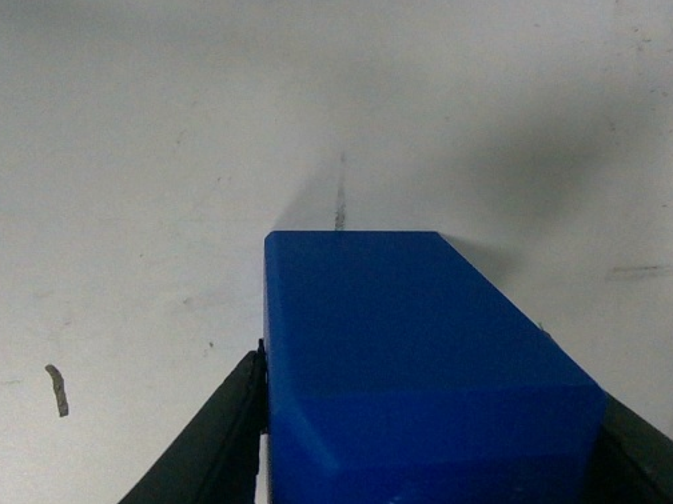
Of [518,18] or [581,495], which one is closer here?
[581,495]

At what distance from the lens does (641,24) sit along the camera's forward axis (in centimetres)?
12.8

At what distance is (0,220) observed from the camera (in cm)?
11.7

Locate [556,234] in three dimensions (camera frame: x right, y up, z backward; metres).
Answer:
(0.059, 0.005, -0.143)

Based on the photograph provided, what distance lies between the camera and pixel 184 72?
0.113m

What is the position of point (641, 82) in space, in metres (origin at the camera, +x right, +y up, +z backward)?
(0.077, 0.043, -0.133)

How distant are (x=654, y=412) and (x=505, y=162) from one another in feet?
0.342

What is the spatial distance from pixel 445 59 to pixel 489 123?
19mm

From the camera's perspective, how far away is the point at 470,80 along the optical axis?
0.125 metres

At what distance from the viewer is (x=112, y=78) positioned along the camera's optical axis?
111 millimetres

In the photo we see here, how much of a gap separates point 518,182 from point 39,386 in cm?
13.2

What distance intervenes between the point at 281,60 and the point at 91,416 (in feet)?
0.336

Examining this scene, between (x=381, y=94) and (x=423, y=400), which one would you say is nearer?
(x=423, y=400)

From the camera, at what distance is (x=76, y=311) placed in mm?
128

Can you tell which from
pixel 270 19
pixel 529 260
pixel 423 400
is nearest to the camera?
pixel 423 400

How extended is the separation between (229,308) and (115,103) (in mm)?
55

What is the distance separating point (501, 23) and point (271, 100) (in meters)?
0.056

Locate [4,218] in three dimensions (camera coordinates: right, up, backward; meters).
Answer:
(-0.074, 0.008, -0.117)

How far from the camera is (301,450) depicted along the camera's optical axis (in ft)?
0.221

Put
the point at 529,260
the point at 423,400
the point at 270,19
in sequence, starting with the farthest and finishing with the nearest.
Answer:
the point at 529,260 > the point at 270,19 > the point at 423,400

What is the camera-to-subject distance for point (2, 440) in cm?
13.6

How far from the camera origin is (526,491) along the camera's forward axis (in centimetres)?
7.1

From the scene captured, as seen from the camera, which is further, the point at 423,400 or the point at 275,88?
the point at 275,88
